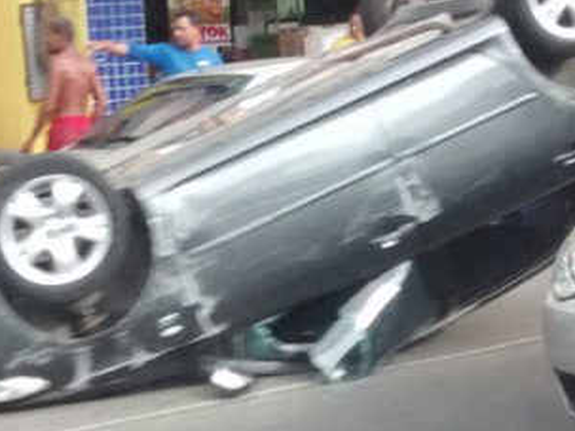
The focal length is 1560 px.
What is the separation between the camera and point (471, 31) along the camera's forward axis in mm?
7116

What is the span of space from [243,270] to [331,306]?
0.77 meters

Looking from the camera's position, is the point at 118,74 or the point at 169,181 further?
the point at 118,74

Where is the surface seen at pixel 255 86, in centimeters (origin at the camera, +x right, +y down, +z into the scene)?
(-17, -67, 815)

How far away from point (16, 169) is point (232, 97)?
1.54 meters

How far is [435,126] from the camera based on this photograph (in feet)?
22.8

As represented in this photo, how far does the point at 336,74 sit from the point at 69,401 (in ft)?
6.39

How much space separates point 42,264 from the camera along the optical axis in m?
6.65

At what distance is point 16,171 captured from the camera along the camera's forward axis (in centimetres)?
668

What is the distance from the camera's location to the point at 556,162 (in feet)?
23.4

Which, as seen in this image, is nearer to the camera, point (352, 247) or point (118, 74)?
point (352, 247)

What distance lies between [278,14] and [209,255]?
1090cm

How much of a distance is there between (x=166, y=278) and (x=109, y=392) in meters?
0.71

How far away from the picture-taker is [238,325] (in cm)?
687

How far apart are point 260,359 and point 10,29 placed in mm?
7094

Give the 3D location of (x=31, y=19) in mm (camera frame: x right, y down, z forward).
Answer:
(-2208, -1687, 13369)

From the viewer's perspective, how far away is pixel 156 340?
675cm

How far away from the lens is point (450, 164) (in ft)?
22.8

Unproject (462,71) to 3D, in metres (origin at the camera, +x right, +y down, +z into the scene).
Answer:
(0.77, -0.64, 6.99)

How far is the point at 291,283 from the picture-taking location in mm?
6848

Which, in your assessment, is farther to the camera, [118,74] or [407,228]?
[118,74]
